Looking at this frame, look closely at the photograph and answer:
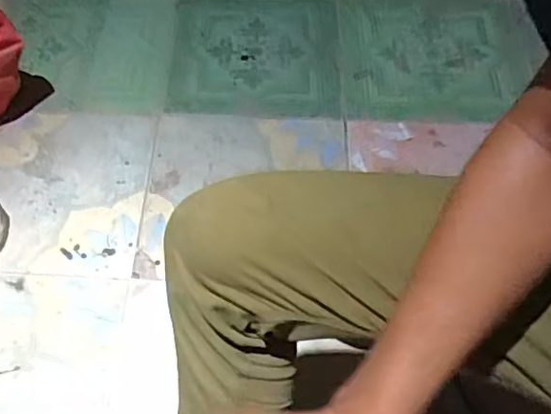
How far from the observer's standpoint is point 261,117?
1265 millimetres

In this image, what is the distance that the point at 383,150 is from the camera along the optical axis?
1241 mm

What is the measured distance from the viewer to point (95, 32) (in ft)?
4.739

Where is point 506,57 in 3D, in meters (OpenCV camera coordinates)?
(0.500, -0.327, 1.388)

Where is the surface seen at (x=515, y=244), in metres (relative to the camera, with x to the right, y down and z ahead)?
(0.145, 0.023, 0.386)

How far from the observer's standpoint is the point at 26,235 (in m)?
1.088

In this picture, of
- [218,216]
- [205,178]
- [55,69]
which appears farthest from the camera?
[55,69]

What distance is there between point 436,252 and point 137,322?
709mm

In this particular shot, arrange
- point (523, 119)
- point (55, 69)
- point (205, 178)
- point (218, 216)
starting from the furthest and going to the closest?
point (55, 69)
point (205, 178)
point (218, 216)
point (523, 119)

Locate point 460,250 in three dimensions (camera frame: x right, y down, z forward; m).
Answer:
(0.116, 0.027, 0.395)

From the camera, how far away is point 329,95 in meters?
1.297

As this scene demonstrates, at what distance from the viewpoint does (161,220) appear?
1132mm

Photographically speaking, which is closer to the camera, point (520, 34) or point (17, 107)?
point (17, 107)

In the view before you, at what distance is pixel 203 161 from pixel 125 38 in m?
0.448

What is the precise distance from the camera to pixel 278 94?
4.247 feet

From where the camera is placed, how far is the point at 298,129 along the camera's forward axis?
1260 mm

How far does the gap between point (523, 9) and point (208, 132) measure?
0.808 metres

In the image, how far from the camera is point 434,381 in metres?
0.385

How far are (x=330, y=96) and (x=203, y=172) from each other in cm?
32.4

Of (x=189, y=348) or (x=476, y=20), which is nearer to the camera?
(x=189, y=348)

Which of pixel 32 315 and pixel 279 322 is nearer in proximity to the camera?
pixel 279 322

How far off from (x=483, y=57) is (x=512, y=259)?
1.113m

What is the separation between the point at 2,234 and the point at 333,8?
0.904m
